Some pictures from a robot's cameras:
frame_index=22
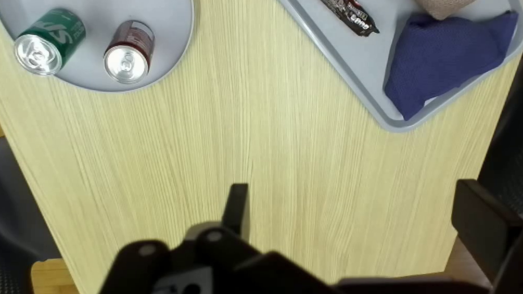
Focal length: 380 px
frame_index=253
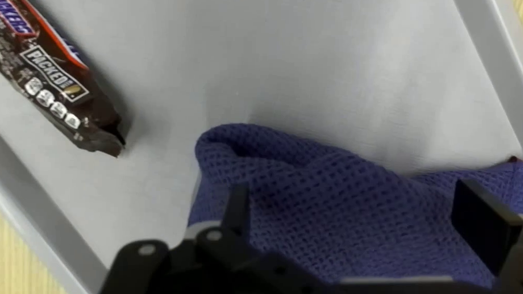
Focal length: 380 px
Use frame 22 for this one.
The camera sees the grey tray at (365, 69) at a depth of 65 cm.
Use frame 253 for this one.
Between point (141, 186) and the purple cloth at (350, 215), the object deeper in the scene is point (141, 186).
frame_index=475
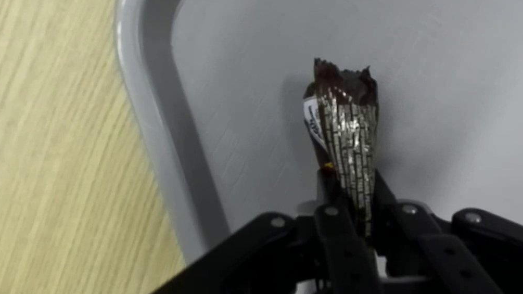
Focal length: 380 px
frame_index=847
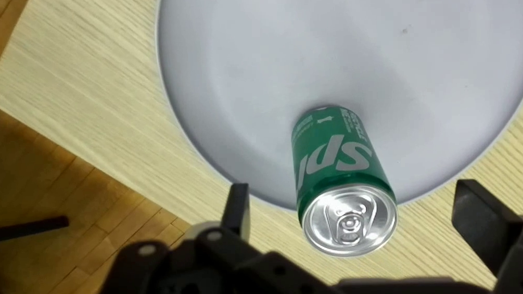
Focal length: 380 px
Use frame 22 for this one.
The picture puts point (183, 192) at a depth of 76 cm.
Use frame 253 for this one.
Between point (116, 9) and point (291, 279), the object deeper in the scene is point (116, 9).
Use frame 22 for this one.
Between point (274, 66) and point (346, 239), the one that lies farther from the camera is point (346, 239).
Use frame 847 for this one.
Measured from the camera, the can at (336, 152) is 22 cm away.
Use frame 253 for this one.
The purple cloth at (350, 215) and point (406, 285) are 8 cm apart.
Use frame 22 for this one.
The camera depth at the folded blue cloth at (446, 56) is 61 cm.
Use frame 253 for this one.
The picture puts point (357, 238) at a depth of 17 cm.
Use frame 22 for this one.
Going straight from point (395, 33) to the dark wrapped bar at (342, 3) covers 11 cm.
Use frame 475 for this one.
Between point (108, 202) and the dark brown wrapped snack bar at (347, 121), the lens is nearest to the dark brown wrapped snack bar at (347, 121).
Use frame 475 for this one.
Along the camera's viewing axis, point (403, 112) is 18 cm out.
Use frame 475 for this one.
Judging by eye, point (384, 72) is 17 cm from the camera.
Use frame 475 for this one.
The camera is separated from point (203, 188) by 17 cm.
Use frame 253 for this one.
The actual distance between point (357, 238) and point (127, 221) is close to 15 cm.
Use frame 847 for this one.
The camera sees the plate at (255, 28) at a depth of 26 cm.
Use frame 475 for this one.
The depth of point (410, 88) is 17 cm.
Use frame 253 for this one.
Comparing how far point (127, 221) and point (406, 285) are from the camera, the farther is point (127, 221).
